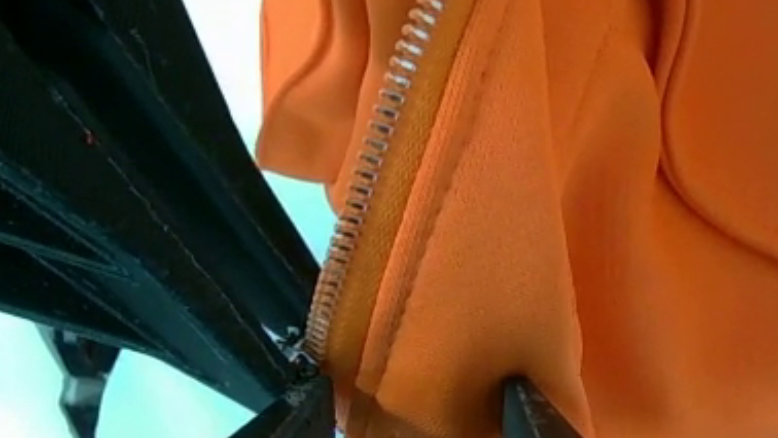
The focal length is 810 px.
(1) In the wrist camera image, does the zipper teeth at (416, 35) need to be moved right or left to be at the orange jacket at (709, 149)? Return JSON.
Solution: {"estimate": "right"}
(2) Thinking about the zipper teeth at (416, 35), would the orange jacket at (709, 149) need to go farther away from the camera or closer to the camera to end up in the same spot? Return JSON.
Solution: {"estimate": "closer"}
